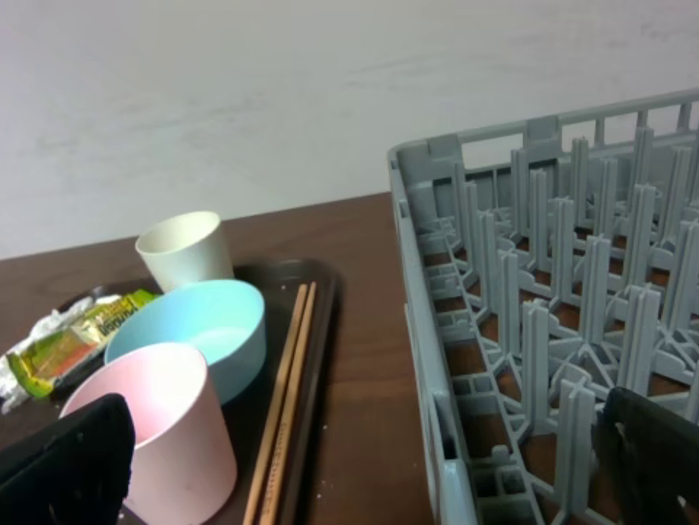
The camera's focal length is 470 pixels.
Operator: Would you say the black tray at x=278, y=277 is left or right of the gripper? Reply in plain English.
Robot: In the photo, the black tray at x=278, y=277 is found to the left of the gripper.
Operator: Is the grey rack at x=686, y=204 or the pink cup at x=184, y=471 nearer my end effector? Reply in plain English.
Robot: The fingertips lie closer to one of the grey rack at x=686, y=204 and the pink cup at x=184, y=471: the pink cup.
Operator: Still short of the black tray at x=278, y=277 after the jaws advance 53 cm straight ahead? Yes or no?
Robot: No
